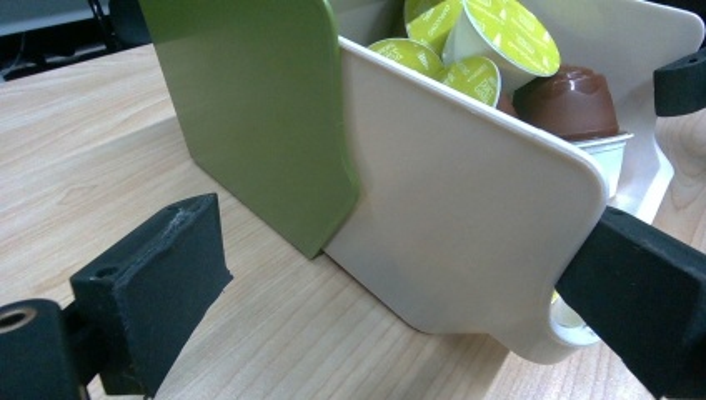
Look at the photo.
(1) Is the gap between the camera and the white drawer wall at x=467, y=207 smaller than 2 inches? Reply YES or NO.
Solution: NO
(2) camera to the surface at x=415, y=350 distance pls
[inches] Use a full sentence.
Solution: From the look of it, the surface at x=415, y=350 is 6.2 inches from the camera.
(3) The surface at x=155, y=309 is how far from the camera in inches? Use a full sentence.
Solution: The surface at x=155, y=309 sits 2.6 inches from the camera.
